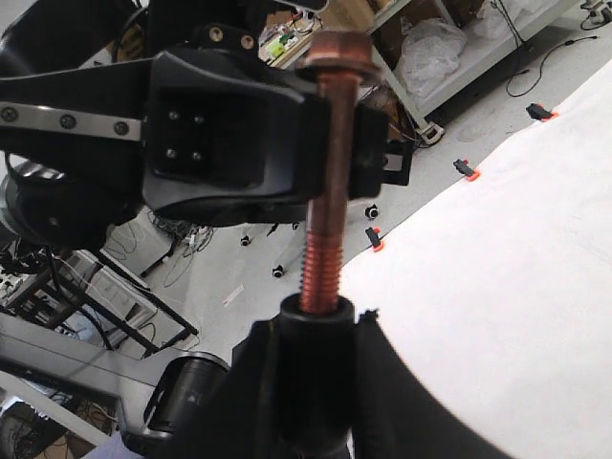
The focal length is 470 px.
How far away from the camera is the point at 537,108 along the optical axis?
68.2 cm

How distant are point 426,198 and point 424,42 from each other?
967 mm

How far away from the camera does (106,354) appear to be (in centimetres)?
45.1

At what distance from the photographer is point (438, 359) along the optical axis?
1.612 feet

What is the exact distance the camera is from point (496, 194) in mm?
619

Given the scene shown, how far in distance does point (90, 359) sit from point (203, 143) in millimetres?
385

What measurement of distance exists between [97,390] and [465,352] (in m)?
0.35

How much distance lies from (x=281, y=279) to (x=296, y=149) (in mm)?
2442

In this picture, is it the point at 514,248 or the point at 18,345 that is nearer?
the point at 18,345

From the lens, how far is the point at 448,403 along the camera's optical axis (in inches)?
17.62

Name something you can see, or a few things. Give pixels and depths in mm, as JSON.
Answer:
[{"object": "short black sleeve", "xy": [316, 383], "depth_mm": 102}, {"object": "copper-coloured bolt", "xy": [330, 172], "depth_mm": 104}]

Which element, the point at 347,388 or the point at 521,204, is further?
the point at 521,204

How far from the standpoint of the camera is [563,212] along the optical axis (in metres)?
0.52

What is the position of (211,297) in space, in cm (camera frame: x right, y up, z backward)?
(-62.3, -55.4, -295.2)

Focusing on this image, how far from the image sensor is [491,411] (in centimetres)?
41.3

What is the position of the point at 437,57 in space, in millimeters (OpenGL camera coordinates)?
(669, 805, -2518)

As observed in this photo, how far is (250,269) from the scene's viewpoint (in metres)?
2.89

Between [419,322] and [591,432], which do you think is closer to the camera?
[591,432]
